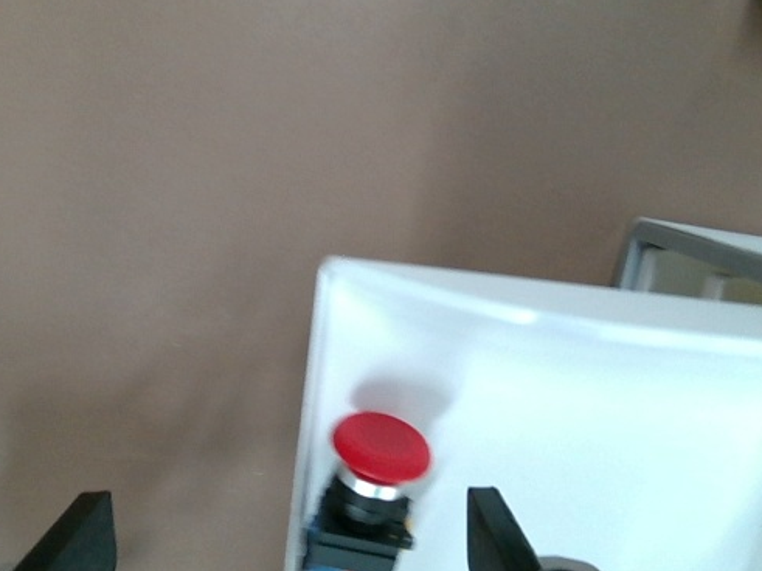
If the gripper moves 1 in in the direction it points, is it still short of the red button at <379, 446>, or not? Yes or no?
yes
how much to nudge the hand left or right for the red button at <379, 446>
right 0.029 m
